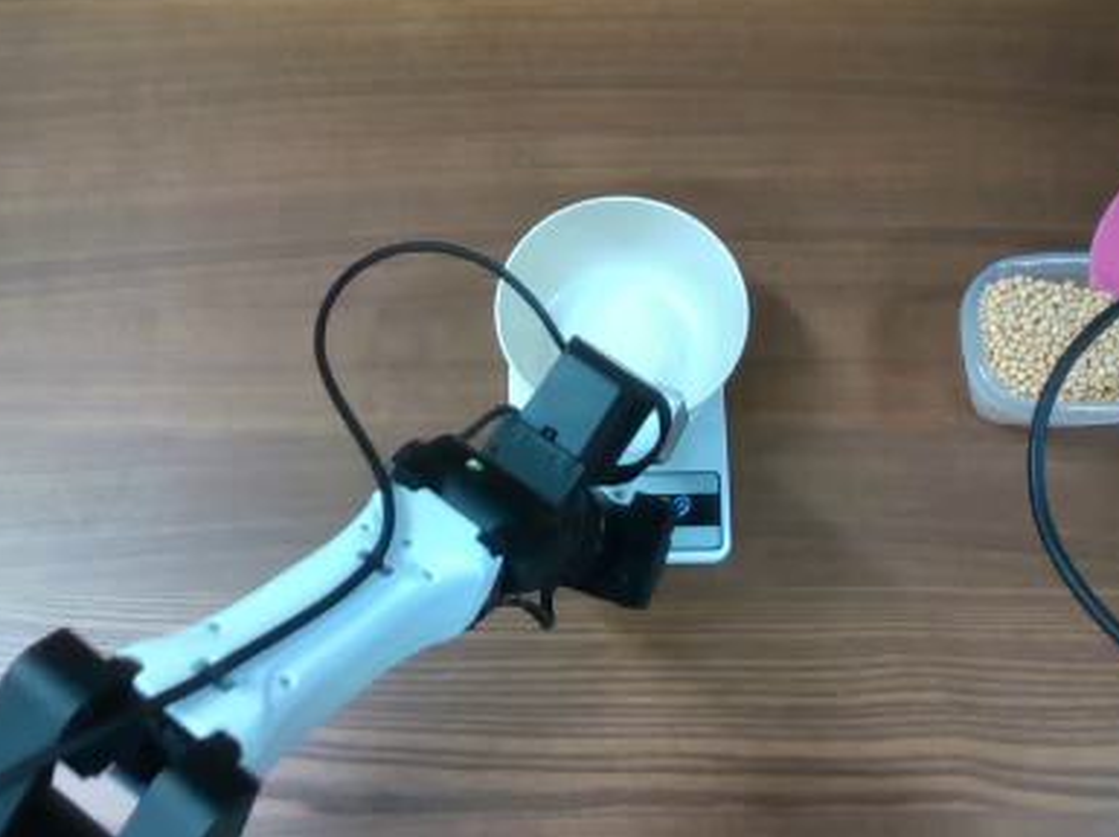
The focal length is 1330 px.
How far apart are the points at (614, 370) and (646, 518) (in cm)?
13.6
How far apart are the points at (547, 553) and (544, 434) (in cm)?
6.6
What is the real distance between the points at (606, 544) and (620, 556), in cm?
2.6
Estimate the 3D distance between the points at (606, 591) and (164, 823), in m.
0.375
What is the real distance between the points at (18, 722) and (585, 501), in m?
0.346
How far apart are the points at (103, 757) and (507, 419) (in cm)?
26.4
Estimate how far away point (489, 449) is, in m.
0.659
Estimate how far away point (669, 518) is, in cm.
74.9
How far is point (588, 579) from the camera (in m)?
0.762
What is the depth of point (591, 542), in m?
0.719
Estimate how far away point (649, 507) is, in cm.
75.6
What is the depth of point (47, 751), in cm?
43.4
